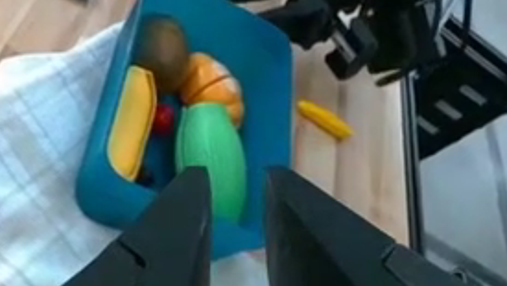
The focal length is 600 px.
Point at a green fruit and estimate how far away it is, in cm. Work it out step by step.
Position in the image: (211, 150)
Edge pixels: (176, 163), (244, 163)
Apparent span = 244 - 176 = 68 px
True span: about 4.6 cm
Distance from the camera = focal length * true span / apparent span = 600 * 4.6 / 68 = 40.6 cm
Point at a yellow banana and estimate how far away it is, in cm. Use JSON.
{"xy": [312, 113], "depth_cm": 57.8}
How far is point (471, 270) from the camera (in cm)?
215.4
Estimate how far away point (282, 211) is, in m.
0.090
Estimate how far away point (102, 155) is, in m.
0.326
